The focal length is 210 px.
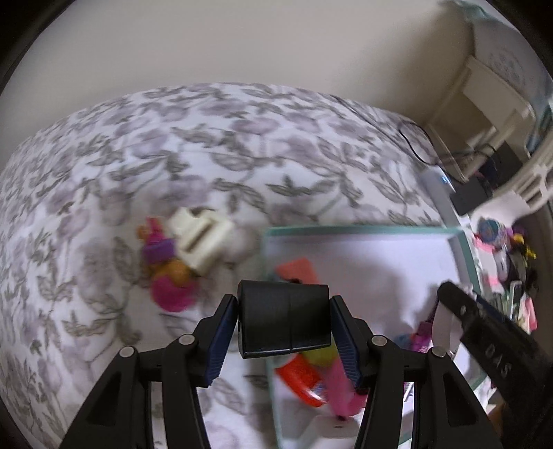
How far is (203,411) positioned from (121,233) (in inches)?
7.56

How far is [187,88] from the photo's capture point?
0.985 feet

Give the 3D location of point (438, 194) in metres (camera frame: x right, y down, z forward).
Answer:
(0.256, -0.079, 0.267)

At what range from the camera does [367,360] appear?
6.5 cm

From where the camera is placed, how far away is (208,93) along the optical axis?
0.973 feet

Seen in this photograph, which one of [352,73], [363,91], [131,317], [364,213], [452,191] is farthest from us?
[363,91]

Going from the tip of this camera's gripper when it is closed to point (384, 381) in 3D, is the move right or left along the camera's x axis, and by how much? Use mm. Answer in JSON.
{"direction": "right", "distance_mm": 33}

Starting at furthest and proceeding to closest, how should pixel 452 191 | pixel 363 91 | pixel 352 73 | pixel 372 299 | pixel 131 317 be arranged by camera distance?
1. pixel 363 91
2. pixel 352 73
3. pixel 452 191
4. pixel 372 299
5. pixel 131 317

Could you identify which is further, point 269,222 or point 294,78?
point 294,78

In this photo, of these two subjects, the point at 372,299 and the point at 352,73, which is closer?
the point at 372,299

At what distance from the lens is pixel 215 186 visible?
21.8 cm

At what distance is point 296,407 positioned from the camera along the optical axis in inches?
5.64

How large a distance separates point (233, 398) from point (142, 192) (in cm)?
23.1

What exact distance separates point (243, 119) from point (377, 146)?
0.218 m

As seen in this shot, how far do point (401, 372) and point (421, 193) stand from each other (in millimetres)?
316

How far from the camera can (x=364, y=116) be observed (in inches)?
13.27

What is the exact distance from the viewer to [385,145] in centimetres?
30.6

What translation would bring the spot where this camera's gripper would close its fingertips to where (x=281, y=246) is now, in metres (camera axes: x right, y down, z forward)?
(0.001, -0.031, 0.071)

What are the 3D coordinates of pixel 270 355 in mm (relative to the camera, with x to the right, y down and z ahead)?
(-5, 58, 98)

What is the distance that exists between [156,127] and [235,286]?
26.8cm

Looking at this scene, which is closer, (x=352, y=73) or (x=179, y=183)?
(x=179, y=183)

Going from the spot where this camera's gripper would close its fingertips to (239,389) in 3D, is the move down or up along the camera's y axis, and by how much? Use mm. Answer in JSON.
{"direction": "down", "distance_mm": 89}

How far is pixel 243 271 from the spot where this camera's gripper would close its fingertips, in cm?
6.7

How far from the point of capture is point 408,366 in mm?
58

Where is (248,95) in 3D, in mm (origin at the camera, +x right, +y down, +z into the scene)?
(-55, -259, 305)

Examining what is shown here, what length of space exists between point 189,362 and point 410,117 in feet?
2.113

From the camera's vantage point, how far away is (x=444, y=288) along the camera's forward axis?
12.8cm
